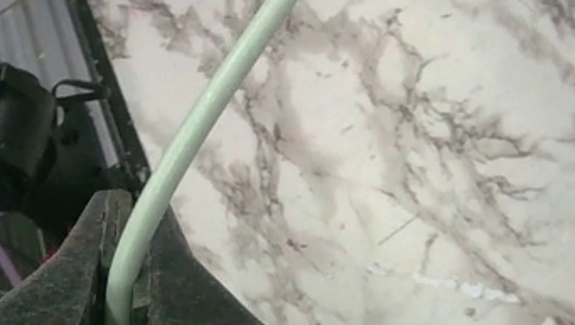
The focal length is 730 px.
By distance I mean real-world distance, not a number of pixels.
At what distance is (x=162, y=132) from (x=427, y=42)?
0.213 m

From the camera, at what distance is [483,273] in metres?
0.436

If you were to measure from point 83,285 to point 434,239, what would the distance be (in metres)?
0.380

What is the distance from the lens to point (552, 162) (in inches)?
17.67

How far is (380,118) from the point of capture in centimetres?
50.7

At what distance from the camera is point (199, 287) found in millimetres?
94

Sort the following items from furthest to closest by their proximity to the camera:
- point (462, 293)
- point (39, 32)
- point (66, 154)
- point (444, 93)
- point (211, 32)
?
point (39, 32) → point (211, 32) → point (66, 154) → point (444, 93) → point (462, 293)

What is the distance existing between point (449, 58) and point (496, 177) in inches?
3.70

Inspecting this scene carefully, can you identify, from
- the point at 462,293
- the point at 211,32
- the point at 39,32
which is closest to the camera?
the point at 462,293

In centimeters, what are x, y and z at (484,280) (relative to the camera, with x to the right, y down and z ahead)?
(10.7, 6.5, 43.4)

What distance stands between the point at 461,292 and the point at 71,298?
1.224ft

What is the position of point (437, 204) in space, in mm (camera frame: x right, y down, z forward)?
(88, 25, 465)

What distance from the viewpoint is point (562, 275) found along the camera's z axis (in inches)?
16.53

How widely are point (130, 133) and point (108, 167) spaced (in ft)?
0.111

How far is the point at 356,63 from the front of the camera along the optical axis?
53.6cm

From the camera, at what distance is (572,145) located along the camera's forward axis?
448mm

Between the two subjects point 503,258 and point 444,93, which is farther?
point 444,93

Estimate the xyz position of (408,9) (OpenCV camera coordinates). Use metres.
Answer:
(0.084, -0.110, 0.538)

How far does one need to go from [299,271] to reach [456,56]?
0.579 feet

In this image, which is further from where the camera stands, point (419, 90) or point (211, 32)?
point (211, 32)

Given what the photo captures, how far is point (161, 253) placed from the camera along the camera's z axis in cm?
10.7

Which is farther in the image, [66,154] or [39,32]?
[39,32]

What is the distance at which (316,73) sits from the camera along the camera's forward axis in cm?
54.6
